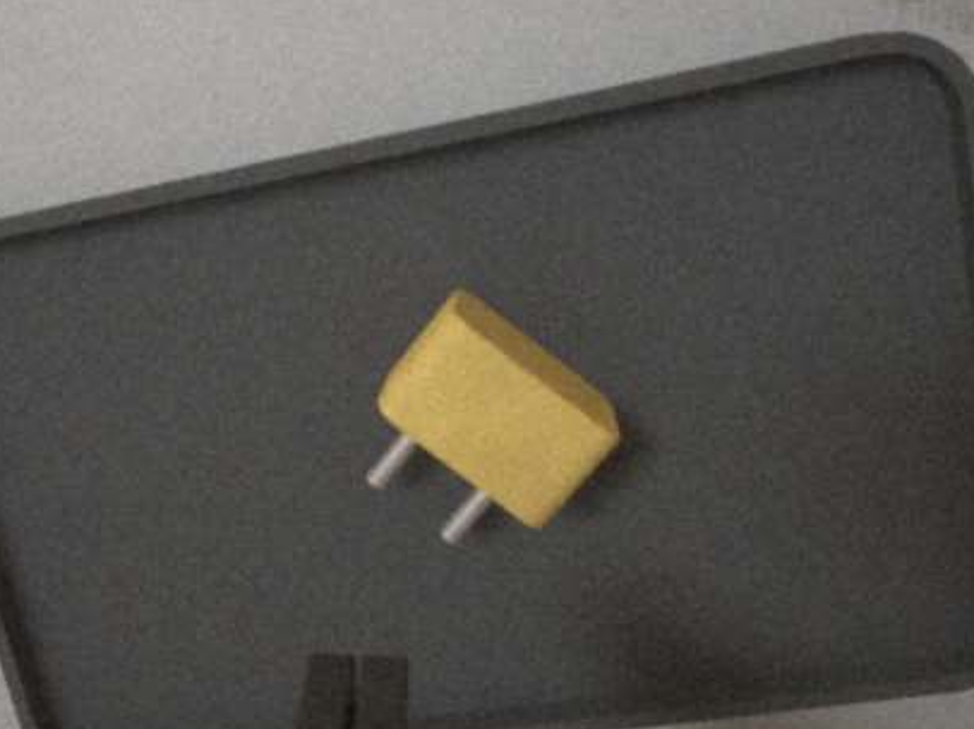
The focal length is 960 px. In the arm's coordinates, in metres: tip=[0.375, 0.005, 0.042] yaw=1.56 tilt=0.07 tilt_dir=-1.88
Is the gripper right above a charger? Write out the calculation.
Charger: pixel (495, 416)
Spot straight below the gripper: (424, 439)
Error right in the picture: about 0.016 m
Error up in the picture: about 0.015 m
Picture right, in the arm's axes = (cos(yaw), sin(yaw)) = (cos(1.56), sin(1.56)) = (0.011, 1.000)
Picture up, in the arm's axes = (-sin(yaw), cos(yaw)) = (-1.000, 0.011)
Move = error right * picture right + error up * picture up = 0.016 * (0.011, 1.000) + 0.015 * (-1.000, 0.011) = (-0.015, 0.016) m
New position = tip + move = (0.375, 0.005) + (-0.015, 0.016) = (0.360, 0.021) m
Length of the move = sqrt((-0.015)^2 + 0.016^2) = 0.022 m
Lined up (within 0.02 m)? 0.022 >= 0.02, so no
